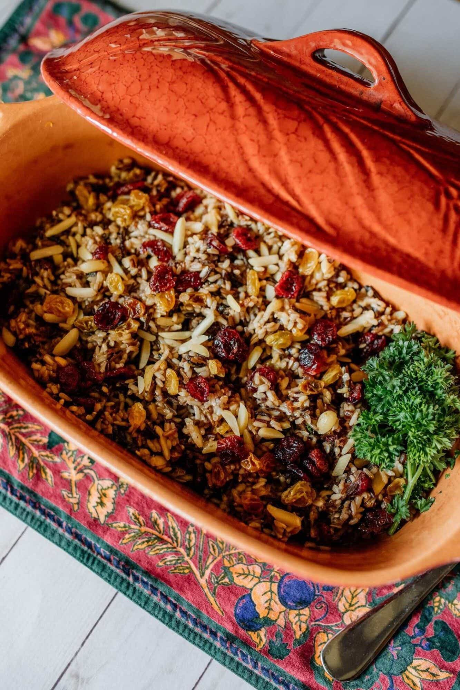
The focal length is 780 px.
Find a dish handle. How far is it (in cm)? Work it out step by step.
Position in the image: (343, 77)
Endpoints: (253, 40), (424, 116)
Apparent span = √((424 - 253)² + (116 - 40)²) = 187 px
True span ≈ 10.4 cm
Distance from the camera = focal length · true span / apparent span = 780 · 10.4 / 187 = 43.4 cm
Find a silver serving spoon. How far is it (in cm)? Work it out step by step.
Position in the image: (376, 628)
Endpoints: (328, 672), (451, 563)
Apparent span = √((451 - 328)² + (672 - 563)²) = 164 px
True span ≈ 10.2 cm
Distance from the camera = focal length · true span / apparent span = 780 · 10.2 / 164 = 48.5 cm
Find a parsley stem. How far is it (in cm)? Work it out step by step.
Position in the image: (407, 491)
Endpoints: (391, 534), (418, 463)
Apparent span = √((418 - 391)² + (534 - 463)²) = 76 px
True span ≈ 4.5 cm
Distance from the camera = focal length · true span / apparent span = 780 · 4.5 / 76 = 46.2 cm
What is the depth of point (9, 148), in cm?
48.4
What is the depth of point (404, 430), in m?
0.464
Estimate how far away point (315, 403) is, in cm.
49.0
